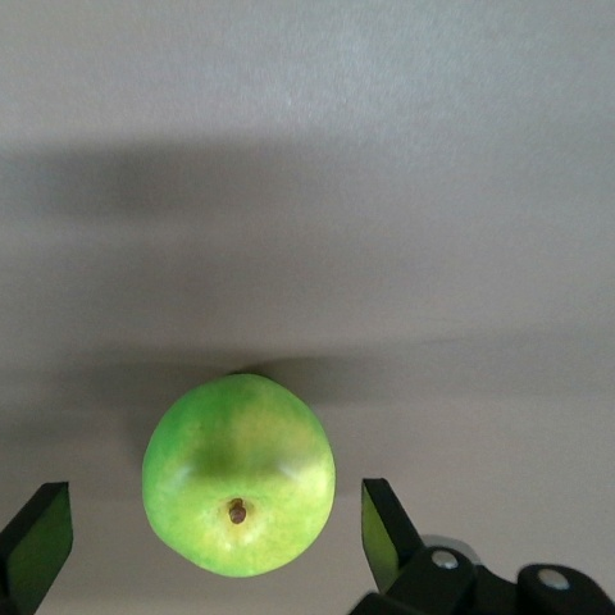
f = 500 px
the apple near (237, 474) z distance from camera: 7.2 inches
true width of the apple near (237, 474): 3.0 inches
